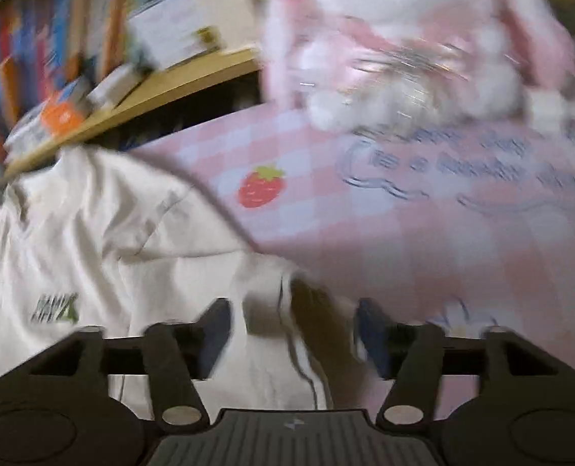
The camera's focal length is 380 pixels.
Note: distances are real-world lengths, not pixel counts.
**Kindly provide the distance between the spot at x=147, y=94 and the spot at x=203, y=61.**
2.7 inches

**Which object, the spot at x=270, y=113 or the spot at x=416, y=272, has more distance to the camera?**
the spot at x=270, y=113

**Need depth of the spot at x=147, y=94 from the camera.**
13.8 inches

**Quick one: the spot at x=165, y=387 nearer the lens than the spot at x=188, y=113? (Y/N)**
Y

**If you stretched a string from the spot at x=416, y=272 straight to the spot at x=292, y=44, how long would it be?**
6.7 inches

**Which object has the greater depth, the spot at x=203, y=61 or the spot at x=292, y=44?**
the spot at x=203, y=61

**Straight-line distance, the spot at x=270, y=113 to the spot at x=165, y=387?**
11.0 inches

